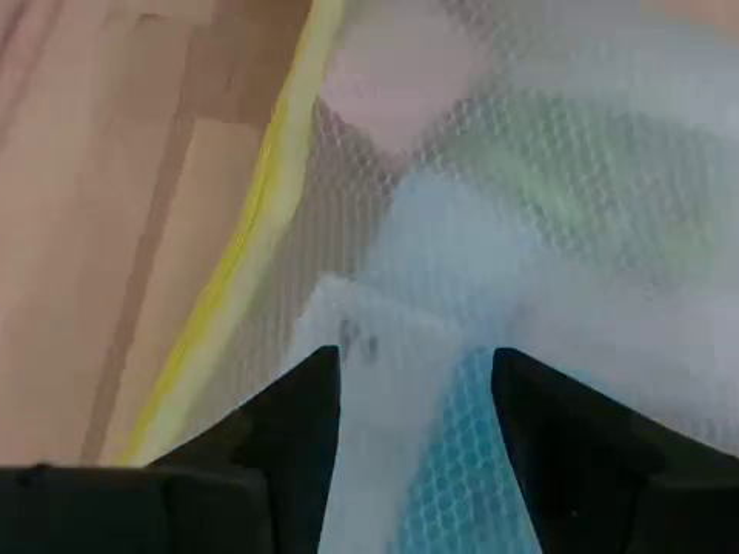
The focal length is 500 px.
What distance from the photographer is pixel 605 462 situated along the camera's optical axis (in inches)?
2.54

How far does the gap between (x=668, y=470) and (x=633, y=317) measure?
11.5 cm

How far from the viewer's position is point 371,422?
153mm

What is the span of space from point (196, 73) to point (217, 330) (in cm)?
9.2

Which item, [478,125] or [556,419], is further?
[478,125]

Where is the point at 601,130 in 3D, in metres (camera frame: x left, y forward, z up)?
(-0.079, 0.170, 0.050)

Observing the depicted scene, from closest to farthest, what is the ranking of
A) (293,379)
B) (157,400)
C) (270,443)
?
1. (270,443)
2. (293,379)
3. (157,400)

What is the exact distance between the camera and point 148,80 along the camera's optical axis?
0.176 meters

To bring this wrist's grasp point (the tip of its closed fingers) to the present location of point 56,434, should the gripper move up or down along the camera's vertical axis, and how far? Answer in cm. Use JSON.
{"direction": "down", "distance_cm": 3.1}

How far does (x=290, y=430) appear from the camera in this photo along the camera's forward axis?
0.067 meters

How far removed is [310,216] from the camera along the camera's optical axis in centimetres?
16.3

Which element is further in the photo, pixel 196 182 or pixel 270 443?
pixel 196 182

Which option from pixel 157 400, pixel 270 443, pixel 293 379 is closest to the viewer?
pixel 270 443

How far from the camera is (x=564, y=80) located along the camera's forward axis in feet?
0.567

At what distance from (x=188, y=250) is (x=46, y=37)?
9.6 centimetres

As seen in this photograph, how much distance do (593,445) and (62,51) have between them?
207 mm

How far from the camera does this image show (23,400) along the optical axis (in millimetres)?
159

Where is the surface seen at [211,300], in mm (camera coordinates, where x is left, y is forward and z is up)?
(50, 159, -8)

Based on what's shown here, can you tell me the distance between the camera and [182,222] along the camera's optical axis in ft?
0.552

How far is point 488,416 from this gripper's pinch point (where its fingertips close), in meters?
0.057

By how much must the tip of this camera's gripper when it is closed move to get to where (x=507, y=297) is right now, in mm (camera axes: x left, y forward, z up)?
(-33, 51, 12)

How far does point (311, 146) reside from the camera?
167mm

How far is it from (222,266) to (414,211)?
6.5cm

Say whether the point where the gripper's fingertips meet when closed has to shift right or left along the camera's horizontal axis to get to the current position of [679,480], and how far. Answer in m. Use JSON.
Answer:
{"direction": "right", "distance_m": 0.023}

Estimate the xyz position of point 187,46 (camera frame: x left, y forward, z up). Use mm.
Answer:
(65, 179, 82)

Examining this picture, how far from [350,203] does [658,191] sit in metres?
0.104
